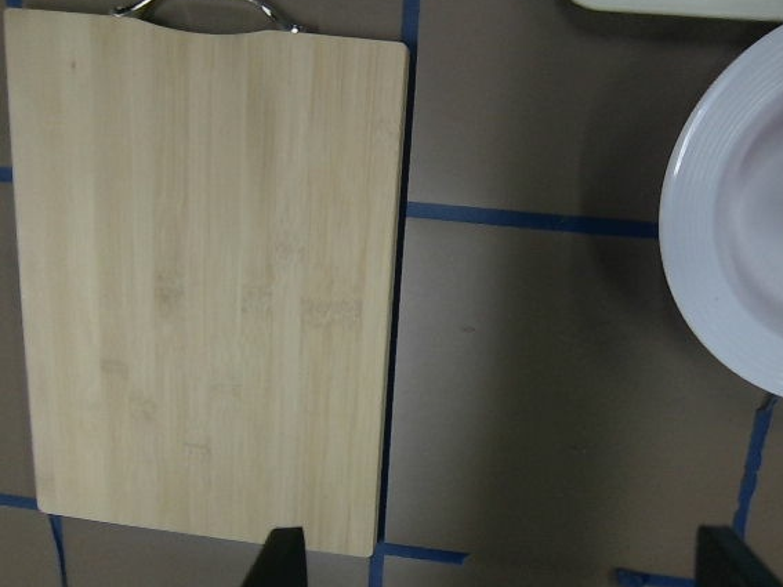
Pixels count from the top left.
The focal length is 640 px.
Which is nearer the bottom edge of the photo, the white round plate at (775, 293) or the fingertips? the fingertips
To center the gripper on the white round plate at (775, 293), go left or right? right
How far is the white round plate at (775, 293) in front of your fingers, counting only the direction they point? 22.6 centimetres
